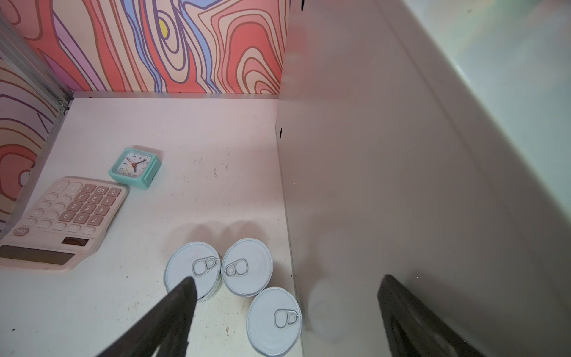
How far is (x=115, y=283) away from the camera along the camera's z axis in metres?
0.31

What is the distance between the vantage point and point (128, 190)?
378mm

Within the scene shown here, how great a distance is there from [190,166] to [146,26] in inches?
10.99

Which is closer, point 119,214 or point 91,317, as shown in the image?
point 91,317

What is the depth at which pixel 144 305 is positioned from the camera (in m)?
0.30

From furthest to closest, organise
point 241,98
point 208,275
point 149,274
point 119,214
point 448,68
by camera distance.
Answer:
point 241,98, point 119,214, point 149,274, point 208,275, point 448,68

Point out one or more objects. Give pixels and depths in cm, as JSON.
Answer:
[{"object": "mint clock", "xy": [134, 167], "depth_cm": 37.5}, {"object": "pink calculator", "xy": [64, 216], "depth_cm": 32.2}]

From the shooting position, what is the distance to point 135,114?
1.509 feet

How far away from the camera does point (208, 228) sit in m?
0.37

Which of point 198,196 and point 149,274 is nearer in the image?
point 149,274

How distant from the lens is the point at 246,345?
11.81 inches

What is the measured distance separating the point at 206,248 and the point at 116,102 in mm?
419

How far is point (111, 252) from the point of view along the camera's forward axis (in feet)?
1.08

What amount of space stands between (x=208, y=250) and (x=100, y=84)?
0.49 meters

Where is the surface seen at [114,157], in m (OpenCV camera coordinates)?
(-0.351, -0.033, 0.404)

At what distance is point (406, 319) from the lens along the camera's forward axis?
0.07 meters

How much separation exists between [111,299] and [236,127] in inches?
14.48

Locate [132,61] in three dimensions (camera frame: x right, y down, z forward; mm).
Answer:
(-352, -242, 452)
